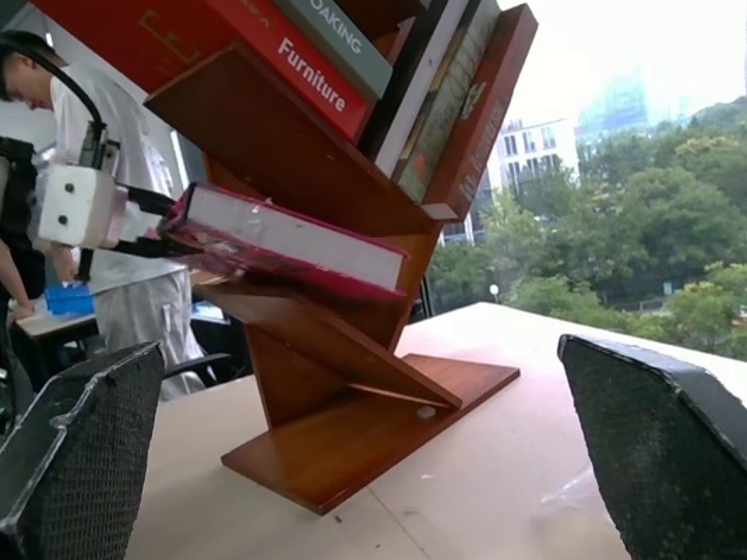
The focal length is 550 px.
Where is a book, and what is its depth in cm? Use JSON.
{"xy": [460, 169], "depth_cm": 43.2}
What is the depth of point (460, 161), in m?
0.434
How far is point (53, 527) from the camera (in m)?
0.061
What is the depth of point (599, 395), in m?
0.088
